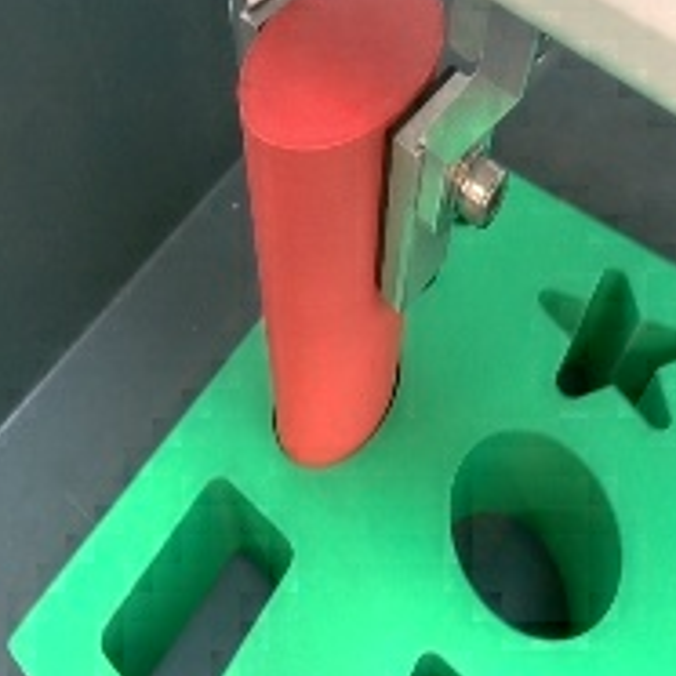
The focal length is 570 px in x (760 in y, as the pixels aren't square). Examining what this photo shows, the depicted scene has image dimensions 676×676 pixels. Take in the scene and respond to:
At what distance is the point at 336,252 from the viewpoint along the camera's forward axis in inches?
4.74

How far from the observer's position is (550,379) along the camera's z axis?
0.208 m

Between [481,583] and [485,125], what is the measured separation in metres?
0.157

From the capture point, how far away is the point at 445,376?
208mm

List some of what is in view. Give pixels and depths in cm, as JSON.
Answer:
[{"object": "block", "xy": [354, 612], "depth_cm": 16.8}, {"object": "rod", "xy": [328, 212], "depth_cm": 11.3}]

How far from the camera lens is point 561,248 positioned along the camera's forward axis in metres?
0.238

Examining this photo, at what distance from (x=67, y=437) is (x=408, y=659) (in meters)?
0.170

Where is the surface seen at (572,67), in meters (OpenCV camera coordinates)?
(0.121, -0.105, 0.295)

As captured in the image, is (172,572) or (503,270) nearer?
(172,572)

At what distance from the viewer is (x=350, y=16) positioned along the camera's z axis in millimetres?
117

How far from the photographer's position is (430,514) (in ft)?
0.602

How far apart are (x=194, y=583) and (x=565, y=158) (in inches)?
9.43

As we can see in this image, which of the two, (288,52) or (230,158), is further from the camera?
(230,158)

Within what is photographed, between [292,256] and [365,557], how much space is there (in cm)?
8.6

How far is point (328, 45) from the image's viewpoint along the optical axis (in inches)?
4.46

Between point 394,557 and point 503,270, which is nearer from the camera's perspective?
point 394,557

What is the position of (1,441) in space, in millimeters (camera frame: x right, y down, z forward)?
(-151, 35, 248)

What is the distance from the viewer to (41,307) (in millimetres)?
267
